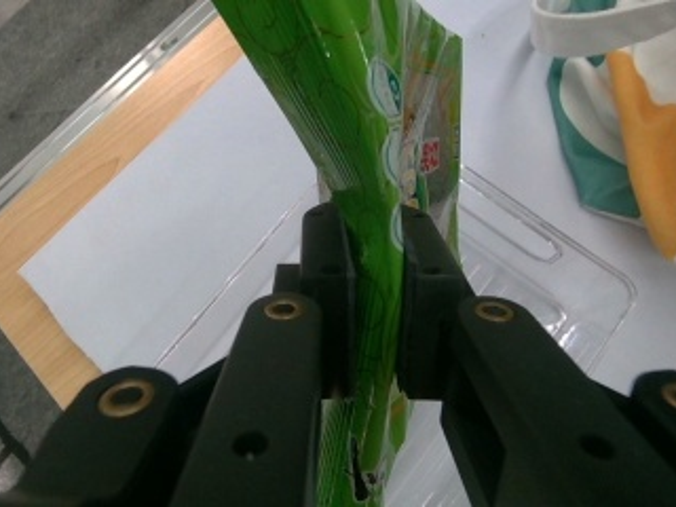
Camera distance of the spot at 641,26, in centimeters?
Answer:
Approximately 22.0 centimeters.
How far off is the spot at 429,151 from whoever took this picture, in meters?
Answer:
Approximately 0.155 meters.
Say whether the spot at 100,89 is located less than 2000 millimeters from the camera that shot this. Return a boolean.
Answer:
True
